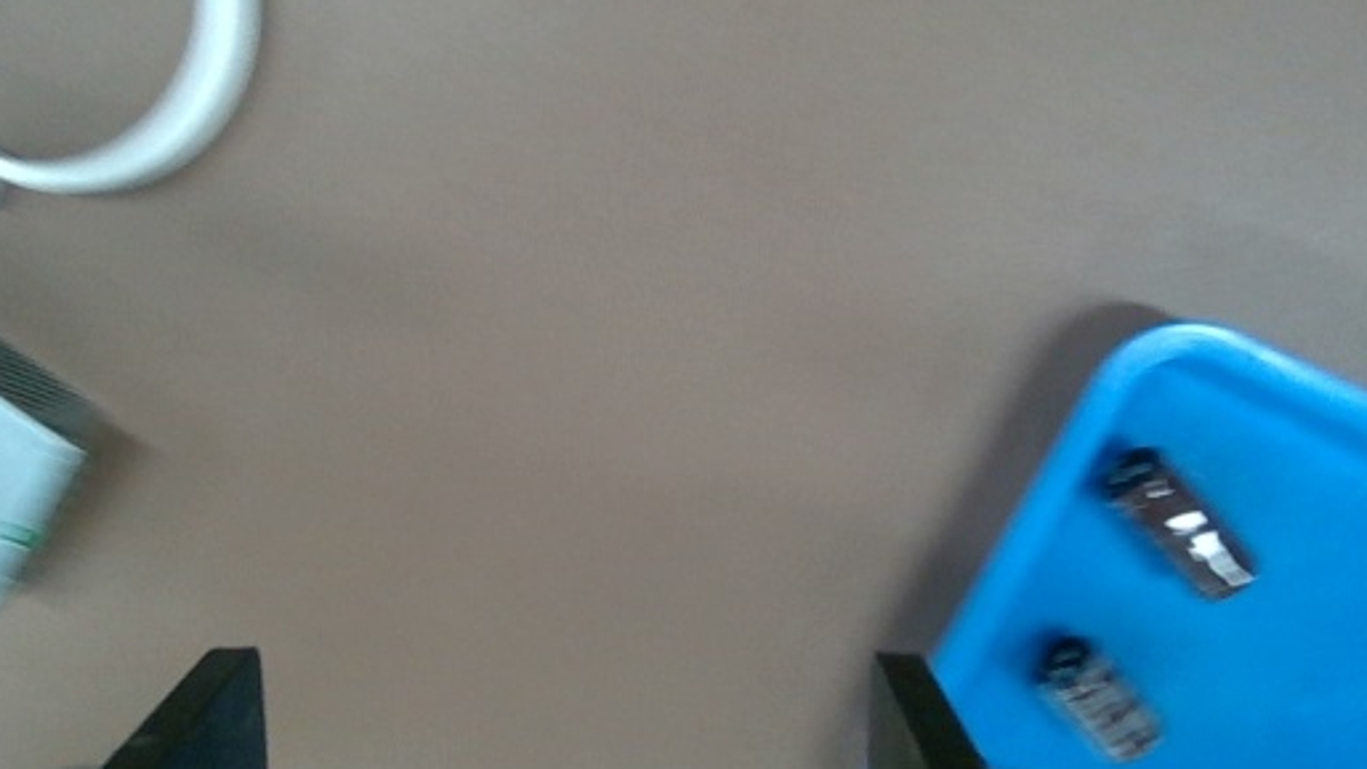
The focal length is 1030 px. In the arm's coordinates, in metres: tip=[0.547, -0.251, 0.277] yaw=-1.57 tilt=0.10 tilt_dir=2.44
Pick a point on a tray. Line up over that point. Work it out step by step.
Tray: pixel (1288, 466)
Spot straight below the gripper: (647, 359)
Gap right in the picture ≈ 0.267 m
Gap up in the picture ≈ -0.045 m
Picture right, in the arm's axes = (cos(yaw), sin(yaw)) = (cos(-1.57), sin(-1.57)) = (0.001, -1.000)
Picture up, in the arm's axes = (-sin(yaw), cos(yaw)) = (1.000, 0.001)
Move = gap right × picture right + gap up × picture up = 0.267 × (0.001, -1.000) + (-0.045) × (1.000, 0.001) = (-0.045, -0.267) m
New position = tip + move = (0.547, -0.251) + (-0.045, -0.267) = (0.502, -0.518) m
Length of the move = √((-0.045)² + (-0.267)²) = 0.271 m
Already lined up (within 0.02 m)? 0.271 ≥ 0.02, so no
